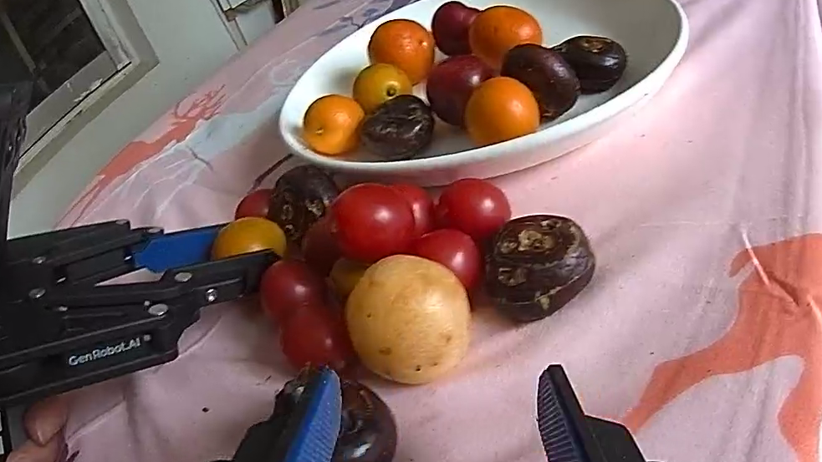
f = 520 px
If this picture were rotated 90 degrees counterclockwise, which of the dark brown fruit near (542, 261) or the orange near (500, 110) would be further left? The orange.
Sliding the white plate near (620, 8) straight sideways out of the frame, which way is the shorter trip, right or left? Right.
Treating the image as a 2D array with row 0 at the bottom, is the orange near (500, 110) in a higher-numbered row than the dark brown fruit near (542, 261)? Yes.
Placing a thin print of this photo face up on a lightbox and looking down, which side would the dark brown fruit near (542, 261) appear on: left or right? Right.
